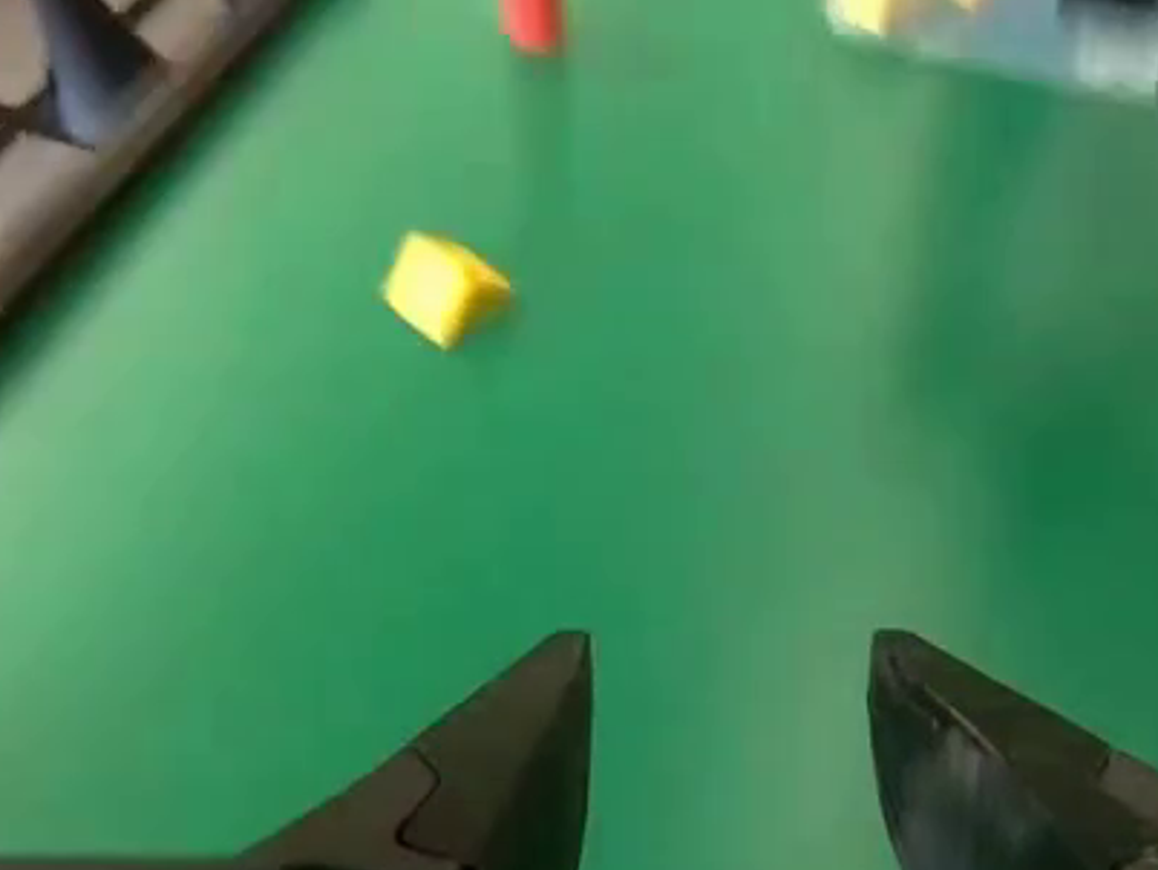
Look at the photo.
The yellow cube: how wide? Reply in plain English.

My estimate is 4.6cm.

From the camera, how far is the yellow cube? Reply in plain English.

Estimated at 35.9cm.

